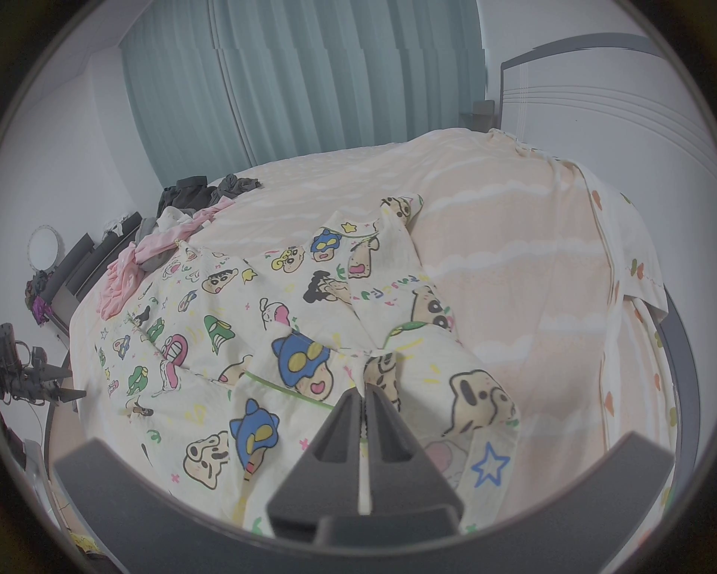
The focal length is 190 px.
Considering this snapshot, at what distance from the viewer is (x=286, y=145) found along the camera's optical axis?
120.0 centimetres

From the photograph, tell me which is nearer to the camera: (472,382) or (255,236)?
(472,382)

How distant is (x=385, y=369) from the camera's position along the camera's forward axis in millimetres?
101

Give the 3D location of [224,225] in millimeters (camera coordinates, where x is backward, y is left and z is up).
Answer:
(-412, 335, 155)

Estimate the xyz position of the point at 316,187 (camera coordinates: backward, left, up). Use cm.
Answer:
(-44.8, 10.4, 25.1)

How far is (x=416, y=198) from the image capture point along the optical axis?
0.206 metres

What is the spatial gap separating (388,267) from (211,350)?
19.9 cm

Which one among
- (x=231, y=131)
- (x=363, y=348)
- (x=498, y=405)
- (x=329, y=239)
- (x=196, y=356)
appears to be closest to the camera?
(x=498, y=405)

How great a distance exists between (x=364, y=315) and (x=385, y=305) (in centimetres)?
1.8

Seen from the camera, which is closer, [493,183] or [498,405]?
[498,405]

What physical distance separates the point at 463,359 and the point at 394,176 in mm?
388

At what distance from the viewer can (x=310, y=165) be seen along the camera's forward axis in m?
0.729

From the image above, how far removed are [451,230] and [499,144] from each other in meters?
0.383

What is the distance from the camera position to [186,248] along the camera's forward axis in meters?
0.311

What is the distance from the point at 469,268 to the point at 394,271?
0.065m

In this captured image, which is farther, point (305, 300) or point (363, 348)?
point (305, 300)

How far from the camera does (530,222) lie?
133 millimetres

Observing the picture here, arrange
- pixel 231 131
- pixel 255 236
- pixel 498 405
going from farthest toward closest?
pixel 231 131 → pixel 255 236 → pixel 498 405

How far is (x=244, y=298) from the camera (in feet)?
0.659

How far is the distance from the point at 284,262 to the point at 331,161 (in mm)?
685

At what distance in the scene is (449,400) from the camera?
0.087 meters

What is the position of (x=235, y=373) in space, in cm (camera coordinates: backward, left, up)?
(-14.1, 10.5, -7.4)

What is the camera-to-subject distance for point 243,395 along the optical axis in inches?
3.96
